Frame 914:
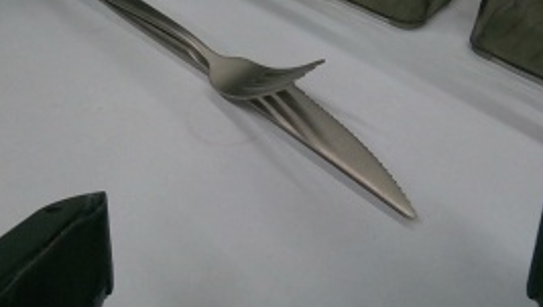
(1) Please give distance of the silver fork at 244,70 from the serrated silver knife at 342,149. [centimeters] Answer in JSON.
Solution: {"value_cm": 5.9}
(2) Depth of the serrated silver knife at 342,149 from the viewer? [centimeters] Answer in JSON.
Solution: {"value_cm": 17.1}
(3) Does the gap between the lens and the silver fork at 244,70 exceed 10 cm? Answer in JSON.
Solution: {"value": true}
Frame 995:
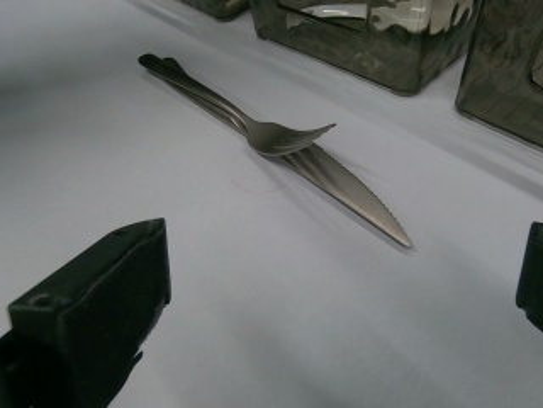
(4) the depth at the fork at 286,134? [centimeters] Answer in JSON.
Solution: {"value_cm": 20.4}
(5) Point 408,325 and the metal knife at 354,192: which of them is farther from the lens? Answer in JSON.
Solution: {"value": "metal knife at 354,192"}
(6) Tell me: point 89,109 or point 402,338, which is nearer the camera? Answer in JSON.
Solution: {"value": "point 402,338"}
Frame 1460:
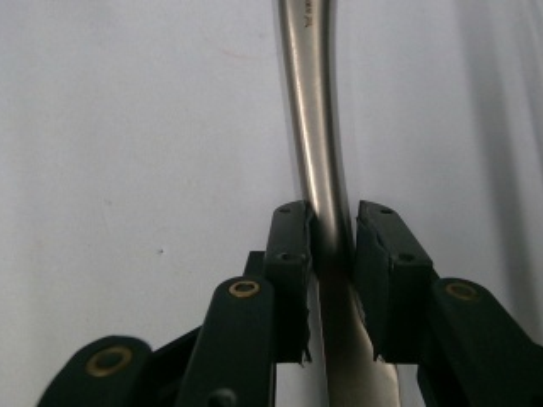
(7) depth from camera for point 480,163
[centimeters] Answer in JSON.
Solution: {"value_cm": 11.0}
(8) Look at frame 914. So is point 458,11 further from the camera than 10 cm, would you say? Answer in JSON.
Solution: {"value": true}
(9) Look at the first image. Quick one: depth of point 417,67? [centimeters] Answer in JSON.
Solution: {"value_cm": 20.2}
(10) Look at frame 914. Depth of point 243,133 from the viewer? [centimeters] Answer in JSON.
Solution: {"value_cm": 18.3}
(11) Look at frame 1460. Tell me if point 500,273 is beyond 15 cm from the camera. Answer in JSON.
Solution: {"value": false}
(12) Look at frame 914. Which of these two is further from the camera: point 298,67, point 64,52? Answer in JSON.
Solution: {"value": "point 64,52"}
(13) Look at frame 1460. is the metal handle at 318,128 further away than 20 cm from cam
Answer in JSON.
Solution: {"value": false}
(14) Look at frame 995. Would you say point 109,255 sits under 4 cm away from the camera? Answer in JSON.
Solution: {"value": false}
